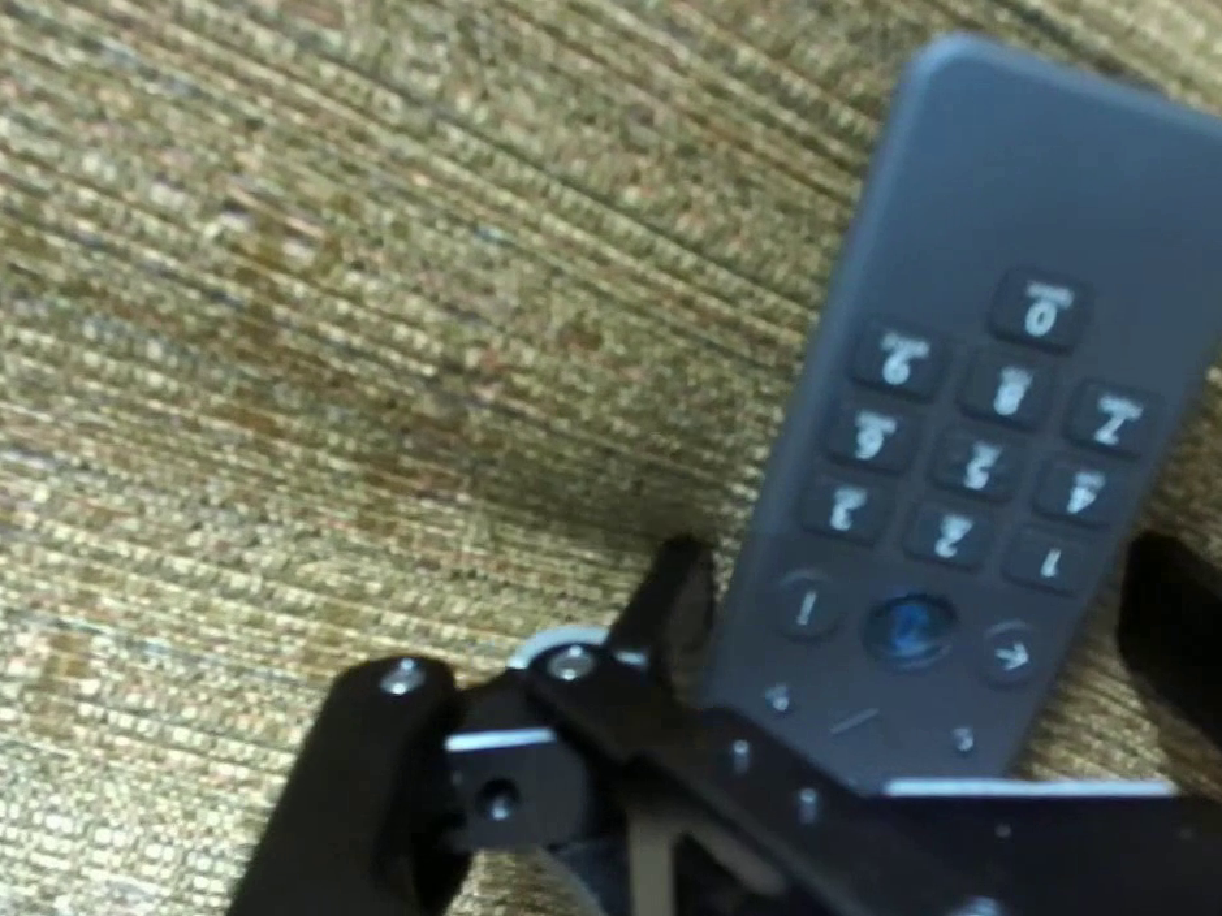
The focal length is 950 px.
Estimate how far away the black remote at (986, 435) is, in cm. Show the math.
Actual size ≈ 4.7 cm
Edge pixels: (803, 367), (1145, 494)
Size in pixels = √((1145 - 803)² + (494 - 367)²) = 365 px
Distance from the camera = focal length · actual size / size in pixels = 950 · 4.7 / 365 = 12.2 cm
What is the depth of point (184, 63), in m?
0.11
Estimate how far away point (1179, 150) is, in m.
0.10
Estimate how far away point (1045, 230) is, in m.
0.11
